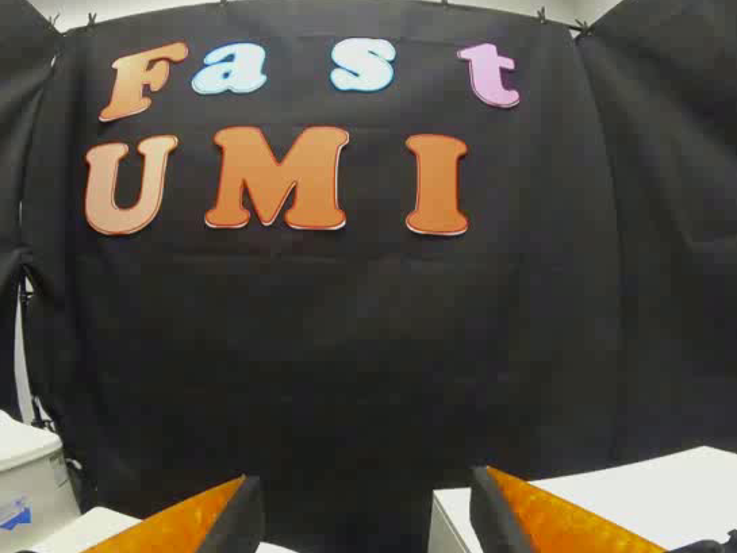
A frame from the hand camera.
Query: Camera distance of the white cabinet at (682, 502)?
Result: 42.1 cm
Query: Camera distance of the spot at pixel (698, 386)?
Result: 84.7 cm
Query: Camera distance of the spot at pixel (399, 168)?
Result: 119.2 cm
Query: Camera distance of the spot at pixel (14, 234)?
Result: 113.2 cm
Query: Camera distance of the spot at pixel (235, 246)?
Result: 117.3 cm
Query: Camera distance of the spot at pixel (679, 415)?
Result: 88.8 cm
